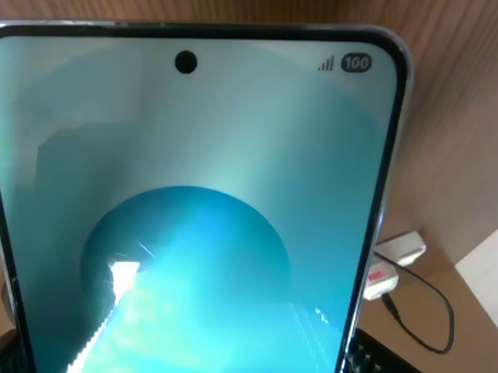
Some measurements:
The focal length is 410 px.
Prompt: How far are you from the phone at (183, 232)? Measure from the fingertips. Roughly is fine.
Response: approx 3 cm

